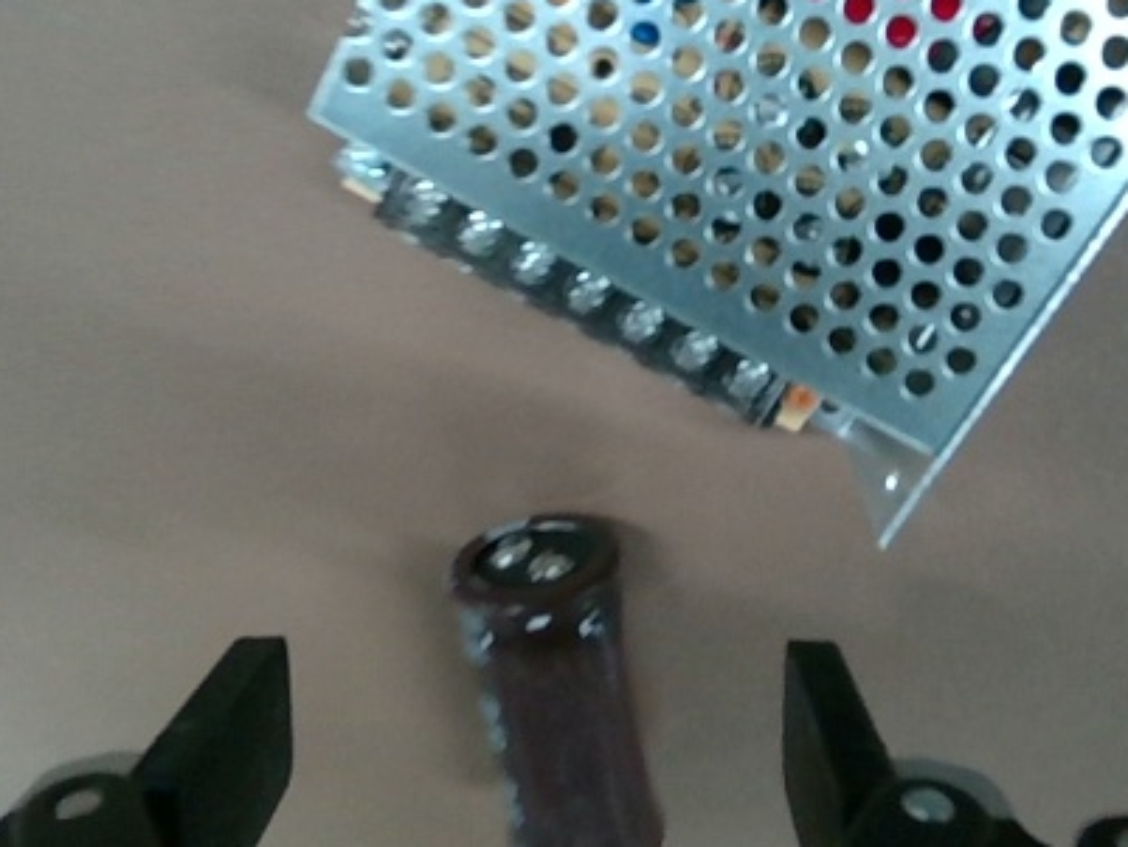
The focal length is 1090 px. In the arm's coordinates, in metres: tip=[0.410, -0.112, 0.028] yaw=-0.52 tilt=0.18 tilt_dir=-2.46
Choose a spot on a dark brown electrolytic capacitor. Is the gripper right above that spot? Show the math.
Dark brown electrolytic capacitor: pixel (561, 702)
Where the gripper would land: (546, 658)
Error right in the image ≈ 0.002 m
Error up in the image ≈ -0.009 m
Image right, in the arm's axes = (cos(yaw), sin(yaw)) = (cos(-0.52), sin(-0.52)) = (0.868, -0.497)
Image up, in the arm's axes = (-sin(yaw), cos(yaw)) = (0.497, 0.868)
Move = error right * image right + error up * image up = 0.002 * (0.868, -0.497) + (-0.009) * (0.497, 0.868) = (-0.003, -0.009) m
Goal = tip + move = (0.410, -0.112) + (-0.003, -0.009) = (0.407, -0.121) m
Distance to move = sqrt((-0.003)^2 + (-0.009)^2) = 0.009 m
Lined up (within 0.02 m)? 0.009 < 0.02, so yes
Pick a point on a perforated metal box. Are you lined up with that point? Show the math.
Perforated metal box: pixel (876, 15)
Where the gripper would land: (546, 658)
Error right in the image ≈ 0.048 m
Error up in the image ≈ 0.101 m
Image right, in the arm's axes = (cos(yaw), sin(yaw)) = (cos(-0.52), sin(-0.52)) = (0.868, -0.497)
Image up, in the arm's axes = (-sin(yaw), cos(yaw)) = (0.497, 0.868)
Move = error right * image right + error up * image up = 0.048 * (0.868, -0.497) + 0.101 * (0.497, 0.868) = (0.092, 0.064) m
Goal = tip + move = (0.410, -0.112) + (0.092, 0.064) = (0.502, -0.048) m
Distance to move = sqrt(0.092^2 + 0.064^2) = 0.112 m
Lined up (within 0.02 m)? 0.112 >= 0.02, so no
